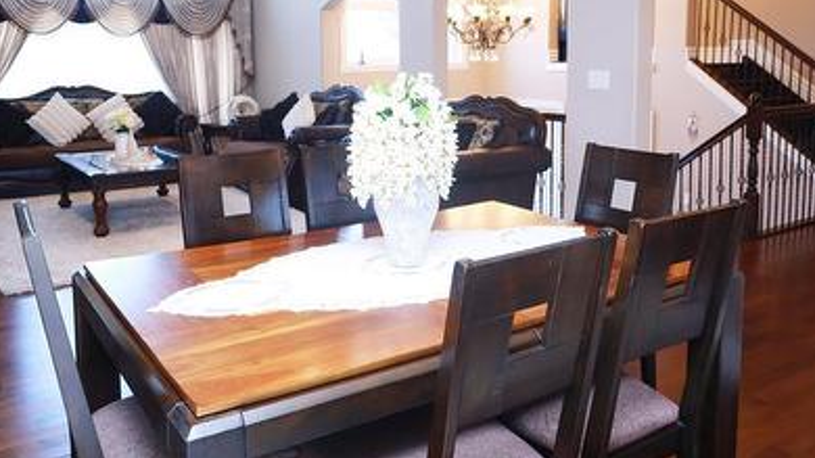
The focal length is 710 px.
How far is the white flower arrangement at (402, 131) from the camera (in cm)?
192.5
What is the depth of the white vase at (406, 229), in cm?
198.1
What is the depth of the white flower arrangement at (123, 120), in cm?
625.8
